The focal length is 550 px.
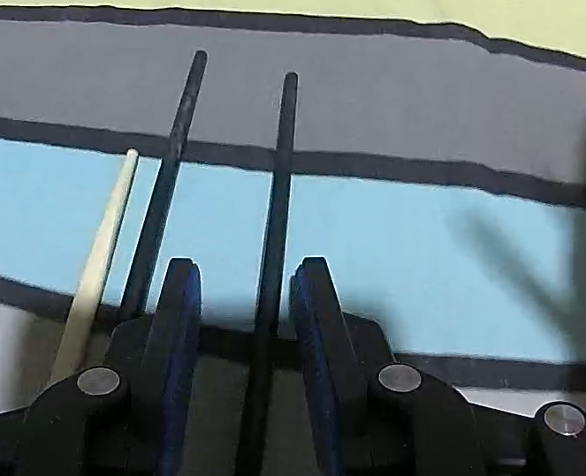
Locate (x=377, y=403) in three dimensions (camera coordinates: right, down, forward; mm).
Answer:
(13, 26, 82)

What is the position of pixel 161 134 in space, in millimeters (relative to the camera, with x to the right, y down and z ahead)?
(-37, -29, 150)

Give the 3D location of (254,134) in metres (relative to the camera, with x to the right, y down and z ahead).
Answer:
(-0.011, -0.029, 0.149)

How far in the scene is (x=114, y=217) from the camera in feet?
0.454

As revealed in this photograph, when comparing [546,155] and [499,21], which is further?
[499,21]

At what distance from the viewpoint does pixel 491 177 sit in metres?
0.141

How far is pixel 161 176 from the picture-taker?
0.472 ft

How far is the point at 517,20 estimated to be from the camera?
0.167 meters

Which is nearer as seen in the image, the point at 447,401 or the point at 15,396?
the point at 447,401

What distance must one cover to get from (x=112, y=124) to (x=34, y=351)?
71 millimetres

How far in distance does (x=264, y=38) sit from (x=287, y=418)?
11.4 cm

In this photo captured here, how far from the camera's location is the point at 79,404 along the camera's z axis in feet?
0.244

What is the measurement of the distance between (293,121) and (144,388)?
0.092m

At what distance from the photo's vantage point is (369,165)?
14.3cm

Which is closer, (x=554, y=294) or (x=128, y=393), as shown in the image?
(x=128, y=393)

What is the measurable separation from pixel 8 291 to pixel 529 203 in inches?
5.53

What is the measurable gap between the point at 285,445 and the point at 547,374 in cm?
6.3

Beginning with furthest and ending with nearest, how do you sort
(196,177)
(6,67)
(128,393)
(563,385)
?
1. (6,67)
2. (196,177)
3. (563,385)
4. (128,393)

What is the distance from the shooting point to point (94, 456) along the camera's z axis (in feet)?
0.230

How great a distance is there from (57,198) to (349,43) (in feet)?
0.328

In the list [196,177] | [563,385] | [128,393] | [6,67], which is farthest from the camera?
[6,67]

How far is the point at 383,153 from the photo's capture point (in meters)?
0.145

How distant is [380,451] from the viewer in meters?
0.076
